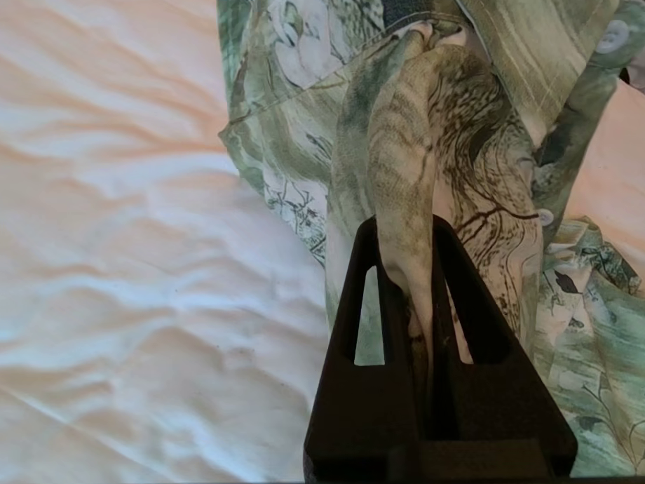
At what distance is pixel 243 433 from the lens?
29.9cm

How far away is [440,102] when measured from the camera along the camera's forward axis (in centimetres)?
11.6

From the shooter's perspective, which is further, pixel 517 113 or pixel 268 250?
pixel 268 250

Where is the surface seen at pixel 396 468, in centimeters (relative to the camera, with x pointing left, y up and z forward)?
(-1.1, -3.3, 6.5)

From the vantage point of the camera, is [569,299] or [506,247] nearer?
[506,247]

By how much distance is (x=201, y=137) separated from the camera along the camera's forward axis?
0.379 meters

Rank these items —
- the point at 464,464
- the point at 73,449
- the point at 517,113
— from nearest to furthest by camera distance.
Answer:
the point at 464,464
the point at 517,113
the point at 73,449

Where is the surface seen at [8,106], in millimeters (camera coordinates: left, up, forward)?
(240, 103, 373)

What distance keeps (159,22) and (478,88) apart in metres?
0.378

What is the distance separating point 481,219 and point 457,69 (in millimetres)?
48

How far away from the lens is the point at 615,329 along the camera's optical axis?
0.340 meters

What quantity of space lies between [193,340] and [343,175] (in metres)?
0.219

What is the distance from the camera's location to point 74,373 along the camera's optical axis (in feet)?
0.999

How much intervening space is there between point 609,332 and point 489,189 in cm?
28.0

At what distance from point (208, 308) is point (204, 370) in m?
0.042

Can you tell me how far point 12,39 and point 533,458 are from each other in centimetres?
47.8

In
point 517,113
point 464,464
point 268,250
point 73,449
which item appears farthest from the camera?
point 268,250

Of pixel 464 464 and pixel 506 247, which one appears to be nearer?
pixel 464 464

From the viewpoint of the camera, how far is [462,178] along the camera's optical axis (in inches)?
5.34

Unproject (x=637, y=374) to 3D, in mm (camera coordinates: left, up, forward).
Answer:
(-239, -101, 327)

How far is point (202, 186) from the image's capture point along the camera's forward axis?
36.2 cm

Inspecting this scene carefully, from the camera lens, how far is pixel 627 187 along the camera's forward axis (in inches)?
16.10

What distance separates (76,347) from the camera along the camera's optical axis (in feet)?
1.018
